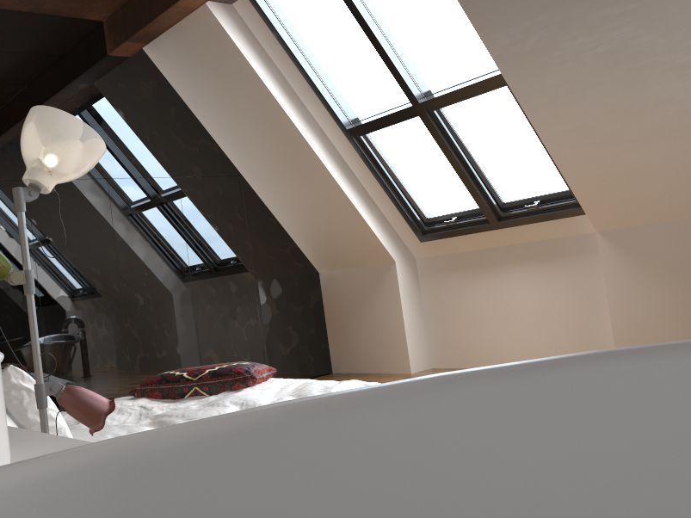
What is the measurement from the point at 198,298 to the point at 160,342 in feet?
1.74

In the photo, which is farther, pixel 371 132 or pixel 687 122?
pixel 371 132

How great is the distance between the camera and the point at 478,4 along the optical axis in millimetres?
4552

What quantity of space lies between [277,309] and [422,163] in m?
2.09

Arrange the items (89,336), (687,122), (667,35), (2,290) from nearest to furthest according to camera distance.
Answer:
(667,35), (687,122), (2,290), (89,336)

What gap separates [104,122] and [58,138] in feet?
14.0

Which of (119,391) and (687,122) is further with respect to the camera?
(119,391)

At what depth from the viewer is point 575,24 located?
4311mm

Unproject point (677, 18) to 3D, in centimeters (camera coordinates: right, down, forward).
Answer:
(174, -126, 399)

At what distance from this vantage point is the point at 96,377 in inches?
238

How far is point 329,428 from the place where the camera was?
20 cm

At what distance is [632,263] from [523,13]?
1.85m

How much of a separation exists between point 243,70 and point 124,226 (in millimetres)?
1631

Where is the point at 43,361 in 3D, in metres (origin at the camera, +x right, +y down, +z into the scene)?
(-2.30, 0.78, 5.80)

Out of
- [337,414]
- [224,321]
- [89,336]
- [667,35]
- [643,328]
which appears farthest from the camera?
[224,321]

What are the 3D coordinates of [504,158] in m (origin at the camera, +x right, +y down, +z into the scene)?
(1.18, -0.75, 5.69)

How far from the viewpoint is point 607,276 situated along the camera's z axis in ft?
17.3

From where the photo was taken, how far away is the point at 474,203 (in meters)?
6.21

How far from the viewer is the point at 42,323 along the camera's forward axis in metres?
5.82

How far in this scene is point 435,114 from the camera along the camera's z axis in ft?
18.6

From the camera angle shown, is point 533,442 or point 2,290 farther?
point 2,290

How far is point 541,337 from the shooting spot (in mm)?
6050

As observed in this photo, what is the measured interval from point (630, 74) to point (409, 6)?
62.3 inches
